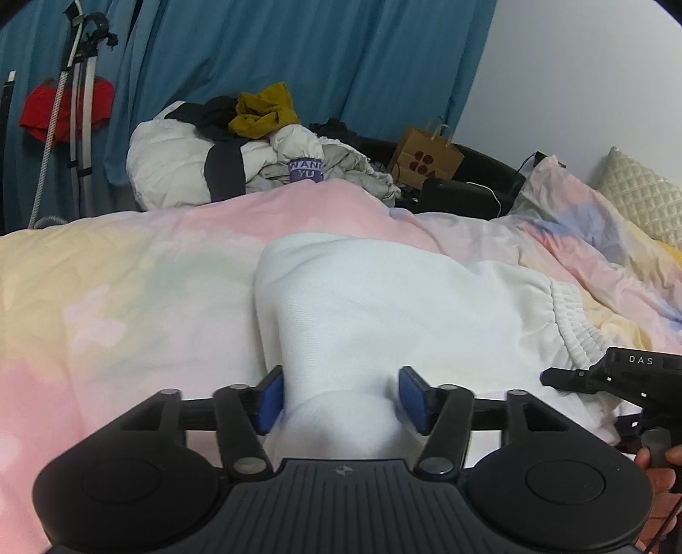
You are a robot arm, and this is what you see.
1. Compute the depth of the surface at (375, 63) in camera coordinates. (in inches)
45 inches
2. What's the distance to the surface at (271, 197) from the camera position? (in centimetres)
39 centimetres
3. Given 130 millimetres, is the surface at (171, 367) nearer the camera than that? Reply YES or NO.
NO
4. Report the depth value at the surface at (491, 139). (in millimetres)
1351 millimetres
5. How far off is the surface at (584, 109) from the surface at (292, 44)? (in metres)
1.26 metres
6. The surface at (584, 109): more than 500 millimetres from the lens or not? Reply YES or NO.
YES
